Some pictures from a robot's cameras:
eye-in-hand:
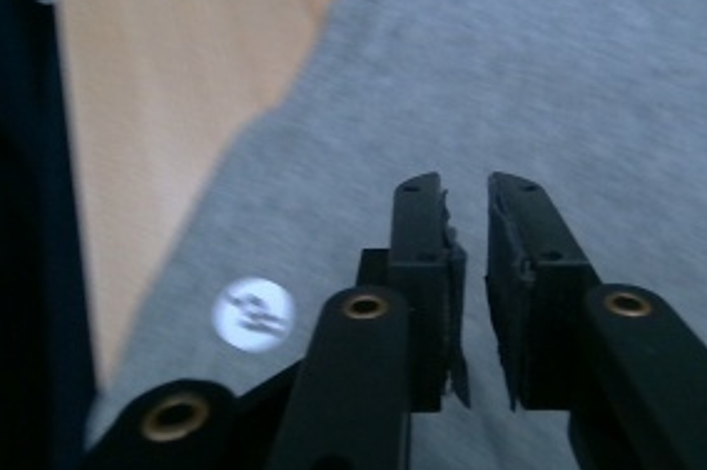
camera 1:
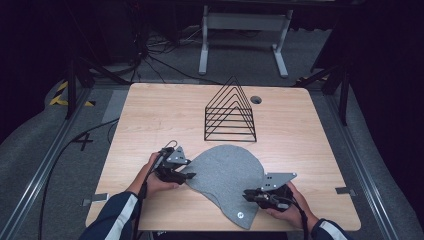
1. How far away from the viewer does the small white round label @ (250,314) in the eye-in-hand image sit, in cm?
Somewhere near 13.9 cm.
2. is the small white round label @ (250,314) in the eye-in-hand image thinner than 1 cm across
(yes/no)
No.
